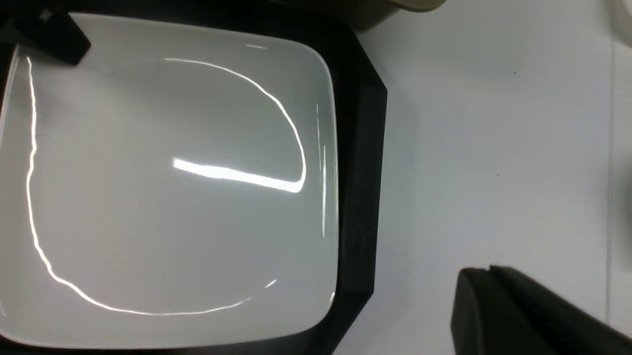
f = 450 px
[request] In this photo, does the spot at (86, 292) lie less than 20 in from the point the shot was taken from? Answer yes or no.
[reply] yes
[request] Distance, the tray at (357, 172) to the spot at (225, 23)?
[reply] about 6.8 in
[request] Where along the depth axis is the tray at (357, 172), counting from the camera?
[reply] about 14.1 in
[request] Who's farther from the camera here, the spot at (225, 23) or the spot at (24, 150)?
[reply] the spot at (225, 23)
[request] Is distance camera to the spot at (65, 43) smaller than 5.1 in? Answer yes or no.
[reply] no
[request] Can you tell how far the spot at (512, 42) is from the camera?
[reply] about 18.4 in
[request] Looking at this photo, what's the depth of the spot at (92, 134)?
[reply] about 13.2 in
